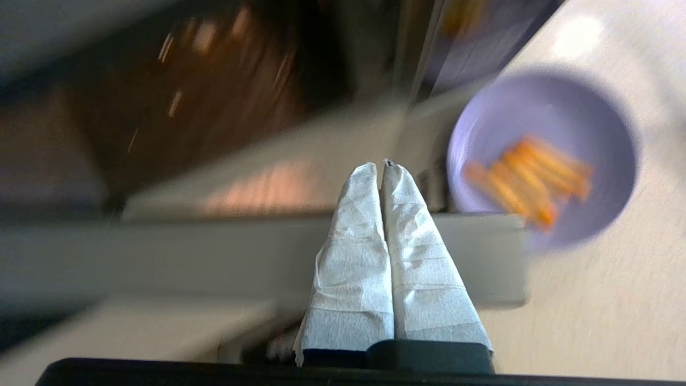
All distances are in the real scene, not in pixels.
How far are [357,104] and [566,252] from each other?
0.969 ft

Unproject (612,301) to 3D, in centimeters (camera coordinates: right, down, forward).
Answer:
(30.3, 12.0, 38.4)

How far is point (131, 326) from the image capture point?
0.402m

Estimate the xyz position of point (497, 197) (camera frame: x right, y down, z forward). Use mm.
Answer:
(174, 3, 391)

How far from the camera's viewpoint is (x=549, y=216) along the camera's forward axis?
386 mm

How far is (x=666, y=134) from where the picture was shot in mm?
371

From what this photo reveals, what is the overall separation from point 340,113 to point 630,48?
325mm

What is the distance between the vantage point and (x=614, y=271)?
1.266 ft

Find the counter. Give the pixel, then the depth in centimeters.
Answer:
(589, 322), 38.5 centimeters

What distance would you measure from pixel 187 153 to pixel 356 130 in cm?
20.2

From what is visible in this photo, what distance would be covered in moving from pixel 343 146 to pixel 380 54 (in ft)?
0.371

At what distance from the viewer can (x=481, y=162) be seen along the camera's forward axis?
39.4cm

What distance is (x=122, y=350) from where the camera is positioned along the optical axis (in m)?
0.404

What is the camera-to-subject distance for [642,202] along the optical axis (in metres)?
0.382

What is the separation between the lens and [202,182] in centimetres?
42.8
